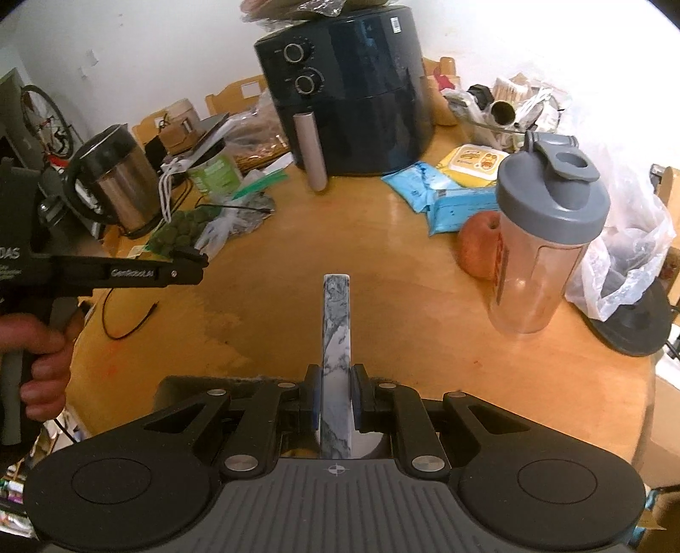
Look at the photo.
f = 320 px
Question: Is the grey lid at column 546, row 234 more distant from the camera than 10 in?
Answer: No.

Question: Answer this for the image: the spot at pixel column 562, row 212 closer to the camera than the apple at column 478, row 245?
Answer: Yes.

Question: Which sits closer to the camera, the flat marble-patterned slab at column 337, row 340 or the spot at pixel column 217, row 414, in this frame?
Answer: The spot at pixel column 217, row 414.

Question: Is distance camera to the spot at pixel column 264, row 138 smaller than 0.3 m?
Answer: No.

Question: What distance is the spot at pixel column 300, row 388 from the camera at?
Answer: 105 mm.

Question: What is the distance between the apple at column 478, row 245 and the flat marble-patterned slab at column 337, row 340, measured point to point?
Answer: 239 mm.

